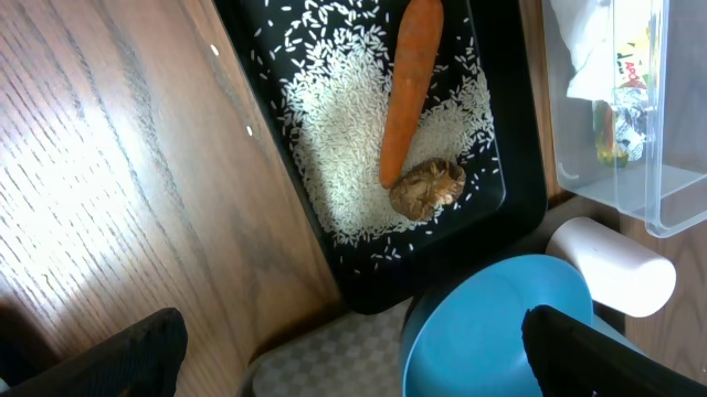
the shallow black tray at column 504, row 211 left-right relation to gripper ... right
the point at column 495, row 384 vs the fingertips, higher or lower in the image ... lower
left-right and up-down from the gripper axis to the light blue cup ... 0.111 metres to the right and 0.235 metres down
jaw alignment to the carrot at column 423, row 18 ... 0.044 metres to the right and 0.076 metres up
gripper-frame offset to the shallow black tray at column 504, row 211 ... 0.136 metres to the right, 0.082 metres down and 0.221 metres forward
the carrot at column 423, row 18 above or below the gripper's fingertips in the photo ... above
